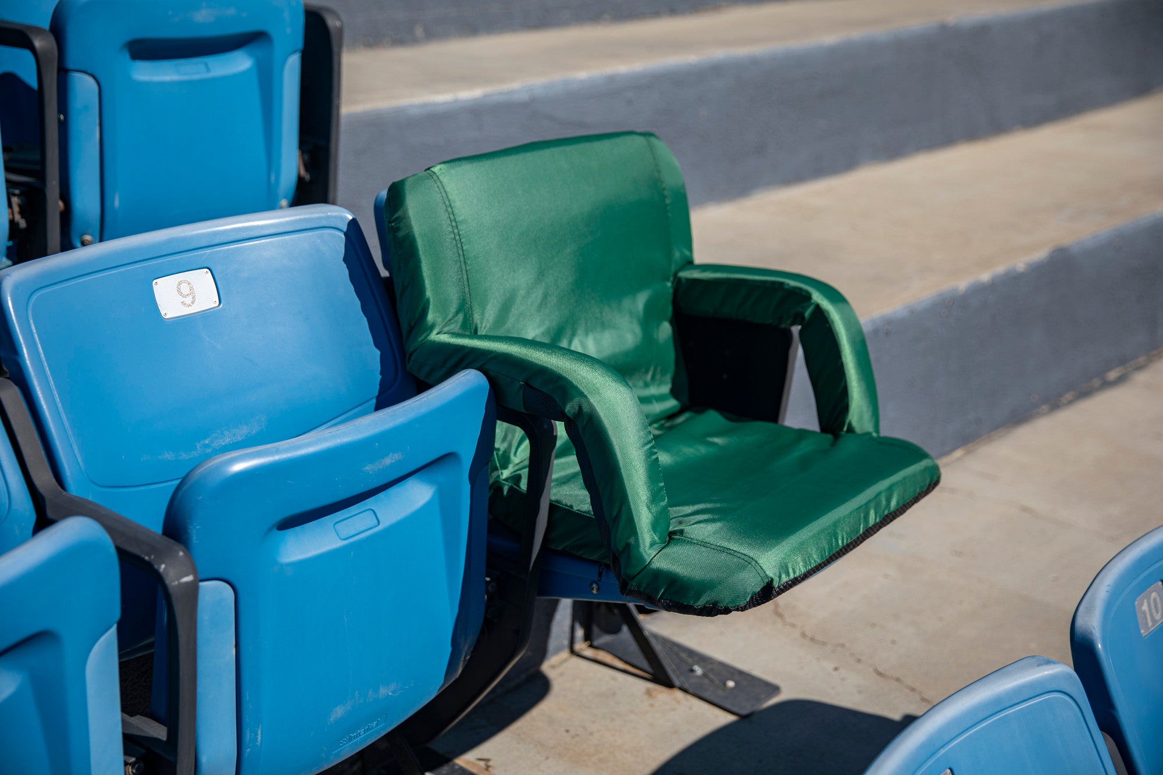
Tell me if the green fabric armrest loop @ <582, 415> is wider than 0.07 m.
Yes.

